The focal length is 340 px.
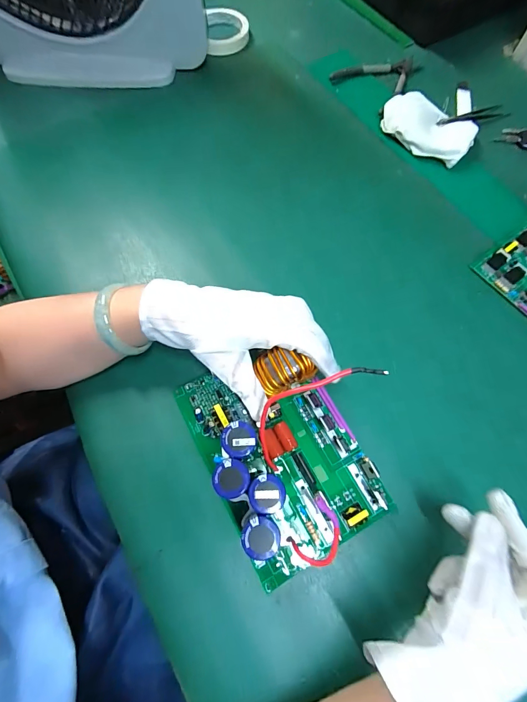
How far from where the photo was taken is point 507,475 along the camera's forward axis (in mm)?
325

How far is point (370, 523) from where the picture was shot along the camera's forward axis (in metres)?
0.306

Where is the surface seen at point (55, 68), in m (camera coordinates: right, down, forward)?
(-0.306, -0.417, 0.497)

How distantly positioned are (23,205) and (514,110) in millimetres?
725

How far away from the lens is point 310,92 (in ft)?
1.705

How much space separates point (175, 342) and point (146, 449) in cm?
11.8

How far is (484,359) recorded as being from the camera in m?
0.368

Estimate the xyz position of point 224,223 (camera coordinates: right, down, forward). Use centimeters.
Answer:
(-5.4, -18.1, 47.6)

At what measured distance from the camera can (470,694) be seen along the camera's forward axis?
0.643ft

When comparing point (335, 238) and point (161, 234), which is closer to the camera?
point (335, 238)

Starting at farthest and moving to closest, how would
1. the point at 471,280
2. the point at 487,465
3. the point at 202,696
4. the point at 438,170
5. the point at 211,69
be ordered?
1. the point at 211,69
2. the point at 438,170
3. the point at 471,280
4. the point at 487,465
5. the point at 202,696

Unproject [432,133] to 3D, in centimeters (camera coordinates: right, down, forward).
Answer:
(23.8, -30.6, 47.5)

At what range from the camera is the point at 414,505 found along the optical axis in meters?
0.310

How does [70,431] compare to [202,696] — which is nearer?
[202,696]

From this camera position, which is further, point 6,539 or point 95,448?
point 95,448

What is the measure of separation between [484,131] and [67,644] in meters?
0.754

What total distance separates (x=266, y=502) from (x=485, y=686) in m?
0.164

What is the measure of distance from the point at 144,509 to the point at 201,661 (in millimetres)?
127

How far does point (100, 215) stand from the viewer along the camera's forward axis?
0.475 meters

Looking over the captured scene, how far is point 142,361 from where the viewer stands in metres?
0.358

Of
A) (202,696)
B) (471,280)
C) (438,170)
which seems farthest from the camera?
(438,170)

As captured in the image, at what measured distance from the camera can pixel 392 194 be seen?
43.4cm
